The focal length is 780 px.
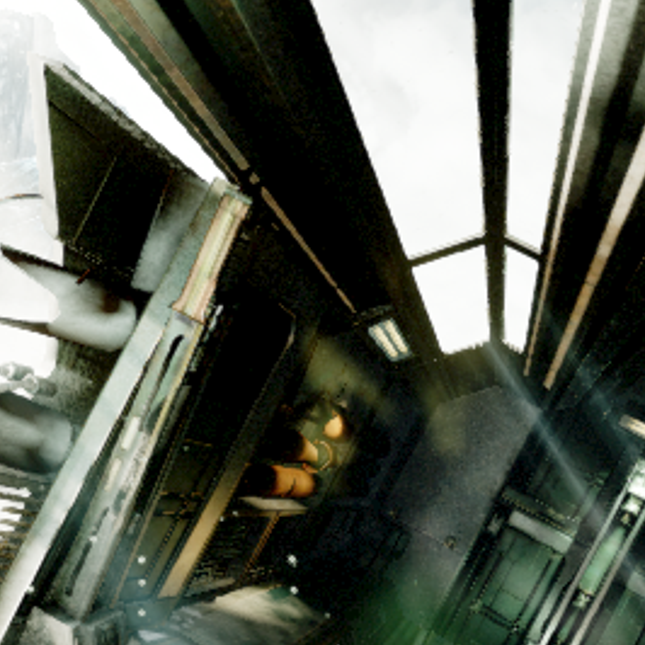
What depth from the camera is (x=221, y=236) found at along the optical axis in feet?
12.8

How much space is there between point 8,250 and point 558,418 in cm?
973

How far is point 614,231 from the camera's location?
441cm

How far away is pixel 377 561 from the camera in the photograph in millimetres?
10995

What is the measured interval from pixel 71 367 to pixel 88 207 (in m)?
0.86

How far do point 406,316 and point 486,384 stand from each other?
5321mm

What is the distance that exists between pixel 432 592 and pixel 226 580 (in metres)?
5.82

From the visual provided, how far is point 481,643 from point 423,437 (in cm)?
348

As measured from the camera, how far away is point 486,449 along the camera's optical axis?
12.2 m

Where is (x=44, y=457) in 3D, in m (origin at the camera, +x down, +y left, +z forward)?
(0.74, 1.42, 4.26)

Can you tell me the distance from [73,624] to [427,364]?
6.05m

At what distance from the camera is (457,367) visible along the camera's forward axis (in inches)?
394

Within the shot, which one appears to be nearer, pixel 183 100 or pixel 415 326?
pixel 183 100

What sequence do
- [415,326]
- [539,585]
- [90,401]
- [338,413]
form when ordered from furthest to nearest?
[539,585]
[338,413]
[415,326]
[90,401]

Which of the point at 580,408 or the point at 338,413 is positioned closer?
the point at 338,413

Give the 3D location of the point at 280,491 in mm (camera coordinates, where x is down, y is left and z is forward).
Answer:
(1595, 378, 7169)

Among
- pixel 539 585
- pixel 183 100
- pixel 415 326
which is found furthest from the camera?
pixel 539 585

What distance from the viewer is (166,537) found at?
5.07 m

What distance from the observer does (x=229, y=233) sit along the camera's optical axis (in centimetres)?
389

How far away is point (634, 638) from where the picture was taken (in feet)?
36.1

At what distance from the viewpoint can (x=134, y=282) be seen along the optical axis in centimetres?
434

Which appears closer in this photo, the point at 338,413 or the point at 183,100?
the point at 183,100

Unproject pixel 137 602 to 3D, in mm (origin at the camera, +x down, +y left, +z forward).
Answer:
(1865, 1210, 5078)
